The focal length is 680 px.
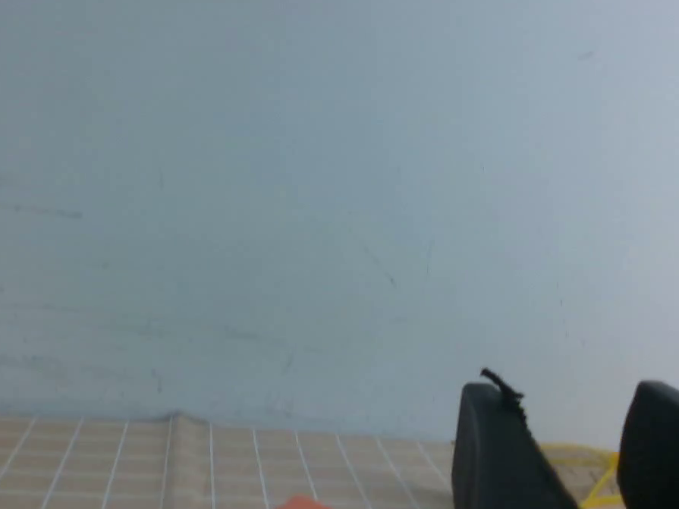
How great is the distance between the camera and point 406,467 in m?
0.73

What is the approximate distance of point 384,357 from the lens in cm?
79.5

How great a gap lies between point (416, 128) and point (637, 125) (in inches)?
10.17

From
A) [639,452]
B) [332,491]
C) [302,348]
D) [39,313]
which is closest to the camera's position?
[639,452]

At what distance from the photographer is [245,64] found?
69.9 centimetres

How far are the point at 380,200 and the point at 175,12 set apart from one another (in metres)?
0.29

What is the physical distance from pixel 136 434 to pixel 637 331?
599 millimetres

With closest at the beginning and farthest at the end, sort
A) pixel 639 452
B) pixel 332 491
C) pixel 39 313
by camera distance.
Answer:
1. pixel 639 452
2. pixel 332 491
3. pixel 39 313

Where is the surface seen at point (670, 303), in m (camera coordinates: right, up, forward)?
(0.400, -0.059, 0.857)

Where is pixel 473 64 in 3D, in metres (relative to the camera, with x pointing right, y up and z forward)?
(0.143, 0.203, 0.746)

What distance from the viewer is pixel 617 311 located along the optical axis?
84.5 centimetres

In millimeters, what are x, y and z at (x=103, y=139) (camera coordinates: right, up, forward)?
(-239, 116, 685)

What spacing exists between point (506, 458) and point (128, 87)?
662 mm

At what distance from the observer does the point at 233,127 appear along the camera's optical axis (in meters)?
0.71

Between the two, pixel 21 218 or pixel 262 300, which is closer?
pixel 21 218

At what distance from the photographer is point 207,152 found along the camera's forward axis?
708 mm

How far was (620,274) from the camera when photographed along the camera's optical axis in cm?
83.5

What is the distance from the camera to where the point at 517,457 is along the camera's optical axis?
9.3 centimetres

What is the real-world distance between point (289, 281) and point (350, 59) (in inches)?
9.63

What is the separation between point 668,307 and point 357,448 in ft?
1.37

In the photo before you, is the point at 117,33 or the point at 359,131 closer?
the point at 117,33

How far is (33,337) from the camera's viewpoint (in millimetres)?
708

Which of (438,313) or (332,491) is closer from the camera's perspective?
(332,491)
